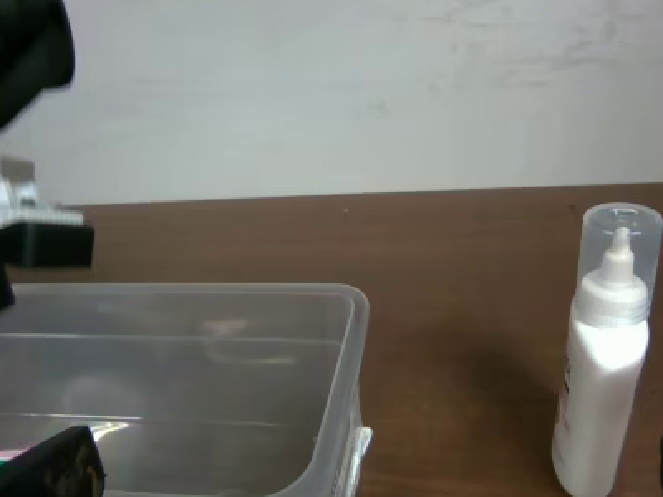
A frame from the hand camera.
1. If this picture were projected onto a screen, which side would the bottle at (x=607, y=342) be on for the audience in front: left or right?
right
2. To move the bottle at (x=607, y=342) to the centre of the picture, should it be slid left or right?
left
